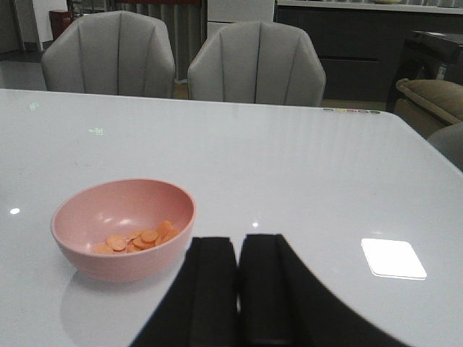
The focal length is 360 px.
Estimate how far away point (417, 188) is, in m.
0.547
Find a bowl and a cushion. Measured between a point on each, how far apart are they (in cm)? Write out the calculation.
Bowl: at (119, 207), depth ≈ 40.9 cm
Cushion: at (439, 97), depth ≈ 136.8 cm
Difference in the image plane ≈ 97.5 cm
Depth difference = 136.8 - 40.9 = 95.9 cm
Total distance = √(difference in the image plane² + depth difference²) = √(97.5² + 95.9²) = 136.8 cm
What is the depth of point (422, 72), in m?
1.821
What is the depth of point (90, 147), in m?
0.626
